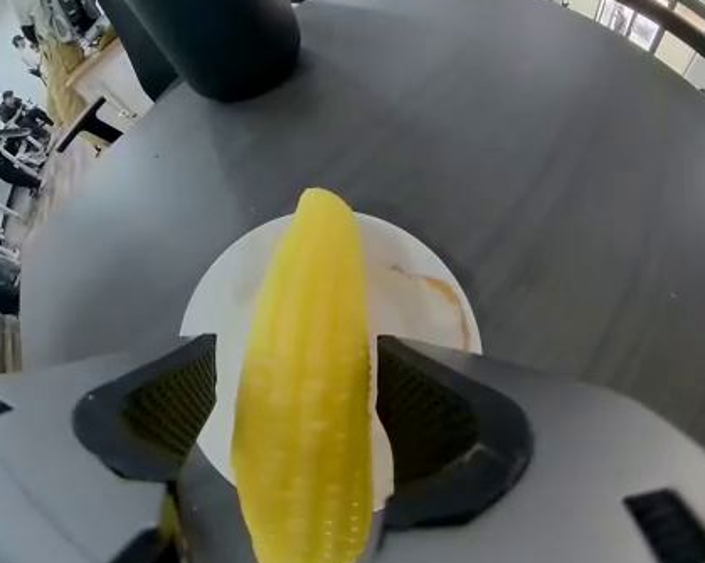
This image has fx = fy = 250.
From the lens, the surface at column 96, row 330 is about 0.168 metres away.
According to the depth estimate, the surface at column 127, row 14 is 0.301 metres from the camera.
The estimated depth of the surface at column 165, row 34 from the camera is 0.117 metres.
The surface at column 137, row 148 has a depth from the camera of 0.209 metres.
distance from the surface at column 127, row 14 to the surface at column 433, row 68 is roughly 0.961 metres
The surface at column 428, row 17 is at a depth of 0.197 metres.
